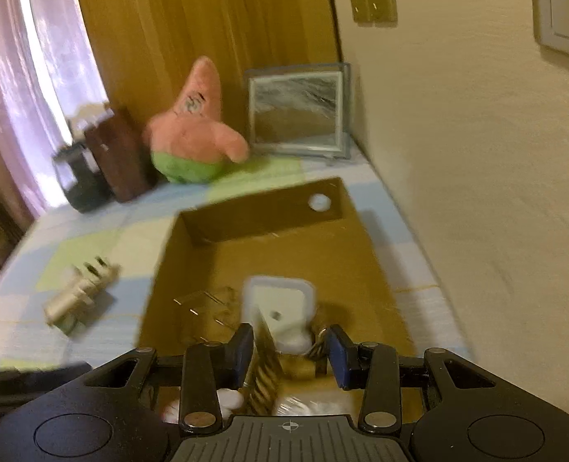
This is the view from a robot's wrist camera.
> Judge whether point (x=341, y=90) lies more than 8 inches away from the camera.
yes
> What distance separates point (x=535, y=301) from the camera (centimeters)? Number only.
14.3
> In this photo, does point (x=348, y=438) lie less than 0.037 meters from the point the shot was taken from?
no
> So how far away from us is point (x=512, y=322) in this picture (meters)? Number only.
0.170
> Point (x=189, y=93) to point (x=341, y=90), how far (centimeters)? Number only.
28.8
